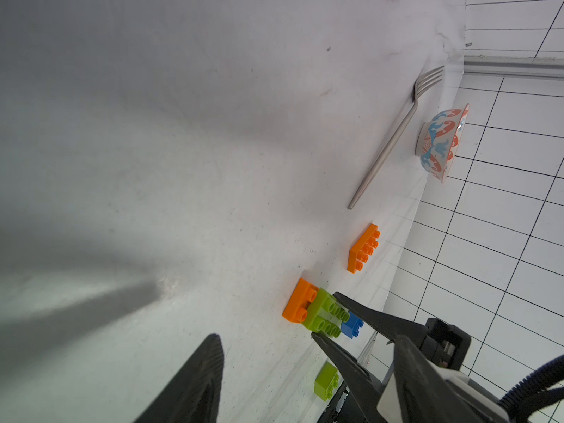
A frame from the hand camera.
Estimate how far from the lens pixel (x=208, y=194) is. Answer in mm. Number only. 104
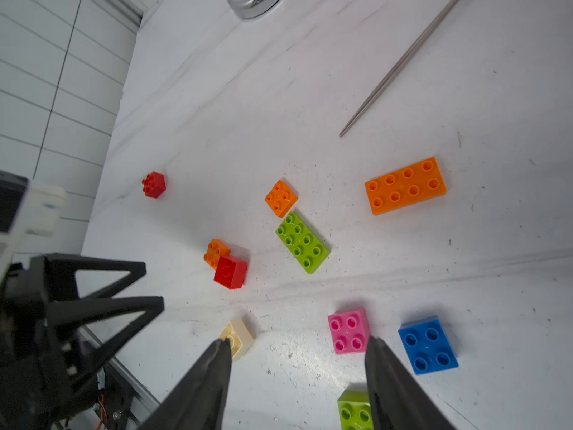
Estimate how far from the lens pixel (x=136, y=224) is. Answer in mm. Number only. 485
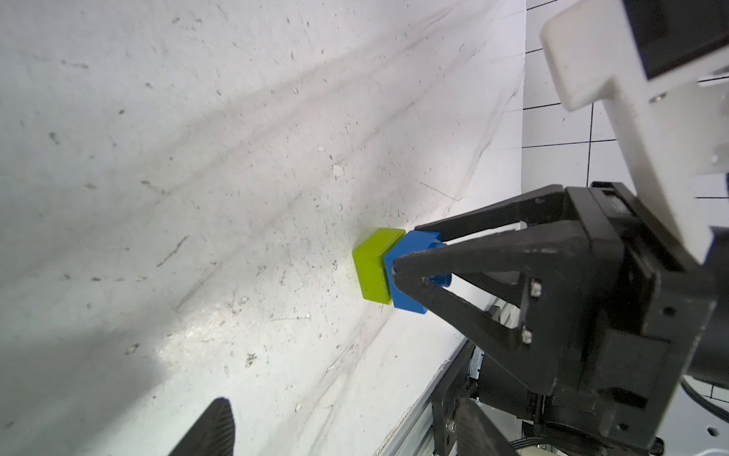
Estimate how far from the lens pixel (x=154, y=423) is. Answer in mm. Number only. 101
